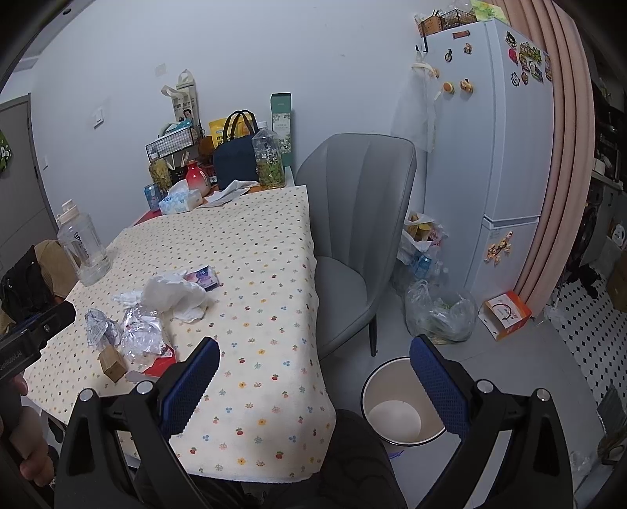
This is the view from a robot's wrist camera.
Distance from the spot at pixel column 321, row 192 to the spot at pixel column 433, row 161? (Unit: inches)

27.0

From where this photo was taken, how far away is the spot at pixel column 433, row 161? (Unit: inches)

41.1

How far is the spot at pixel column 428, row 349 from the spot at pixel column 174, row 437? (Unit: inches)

10.1

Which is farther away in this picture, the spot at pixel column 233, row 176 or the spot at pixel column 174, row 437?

spot at pixel column 233, row 176

